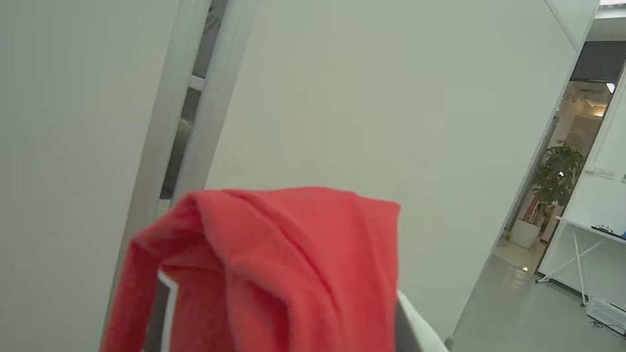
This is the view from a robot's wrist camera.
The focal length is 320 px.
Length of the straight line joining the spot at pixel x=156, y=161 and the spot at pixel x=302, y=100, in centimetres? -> 22.3 centimeters
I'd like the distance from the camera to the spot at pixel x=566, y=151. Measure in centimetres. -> 346.6 centimeters
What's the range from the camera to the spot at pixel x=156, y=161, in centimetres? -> 41.6 centimeters
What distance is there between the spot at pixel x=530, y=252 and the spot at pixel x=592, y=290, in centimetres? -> 110.3 centimeters
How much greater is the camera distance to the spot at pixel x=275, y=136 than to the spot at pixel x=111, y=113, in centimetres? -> 11.7 centimeters
